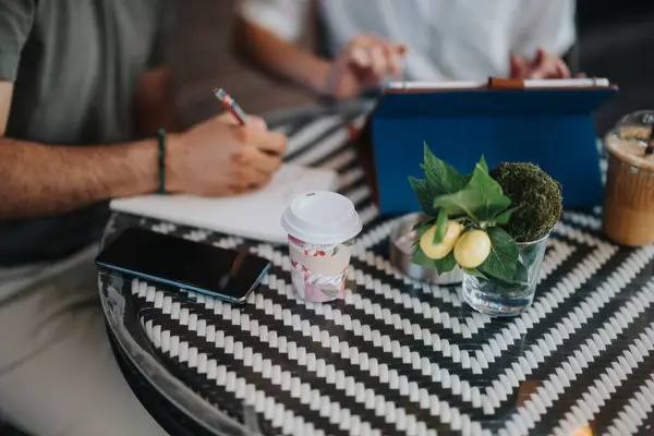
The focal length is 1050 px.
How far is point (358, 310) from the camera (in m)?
0.926
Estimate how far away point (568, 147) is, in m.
1.054
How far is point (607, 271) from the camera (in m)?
0.979
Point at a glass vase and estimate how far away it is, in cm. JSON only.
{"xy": [508, 291], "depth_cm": 91.3}
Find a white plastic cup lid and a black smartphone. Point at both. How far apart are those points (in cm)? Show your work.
White plastic cup lid: pixel (322, 218), depth ≈ 90.1 cm
Black smartphone: pixel (185, 263), depth ≈ 95.5 cm
Difference across the image ≈ 13.1 cm
Depth difference = 95.5 − 90.1 = 5.4 cm
Distance = √(difference across the image² + depth difference²) = √(13.1² + 5.4²) = 14.2 cm
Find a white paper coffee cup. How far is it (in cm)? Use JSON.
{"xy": [321, 243], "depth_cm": 89.4}
